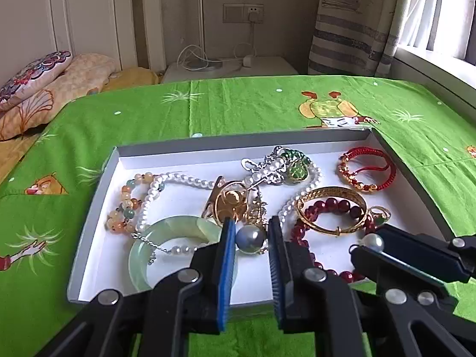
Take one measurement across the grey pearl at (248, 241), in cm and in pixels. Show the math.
Real size ≈ 1.4 cm
Edge pixels: (245, 253), (253, 225)
Apparent size = sqrt((253 - 245)^2 + (253 - 225)^2) = 29 px
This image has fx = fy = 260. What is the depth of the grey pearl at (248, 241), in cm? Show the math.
Distance from the camera = focal length * real size / apparent size = 260 * 1.4 / 29 = 12.6 cm
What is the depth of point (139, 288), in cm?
14.7
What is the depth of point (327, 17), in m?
0.81
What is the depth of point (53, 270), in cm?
16.5
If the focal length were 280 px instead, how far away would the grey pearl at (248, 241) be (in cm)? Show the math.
Distance from the camera = focal length * real size / apparent size = 280 * 1.4 / 29 = 13.5 cm
